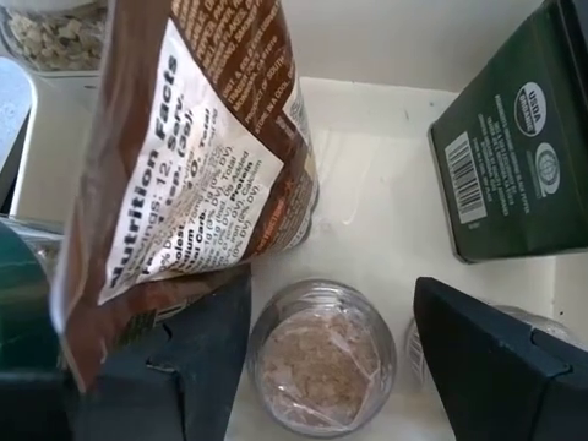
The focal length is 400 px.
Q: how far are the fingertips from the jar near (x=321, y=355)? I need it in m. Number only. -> 0.020
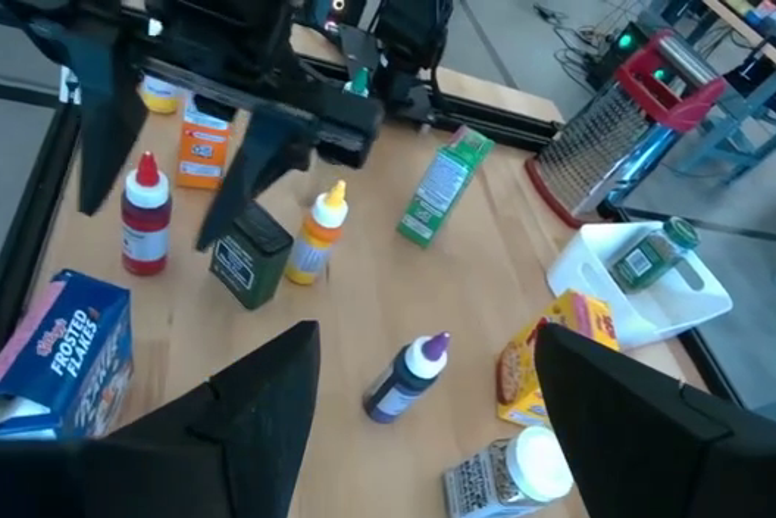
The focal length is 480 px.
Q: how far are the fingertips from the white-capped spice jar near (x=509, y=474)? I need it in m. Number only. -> 0.243
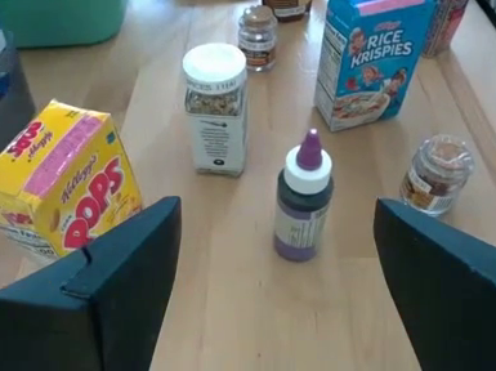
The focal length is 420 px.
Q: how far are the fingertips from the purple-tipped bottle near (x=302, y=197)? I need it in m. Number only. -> 0.147
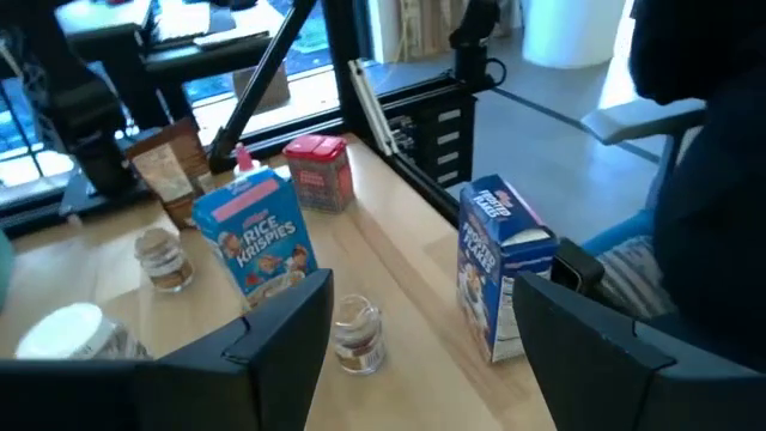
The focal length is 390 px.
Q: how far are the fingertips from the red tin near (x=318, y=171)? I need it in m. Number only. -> 0.358
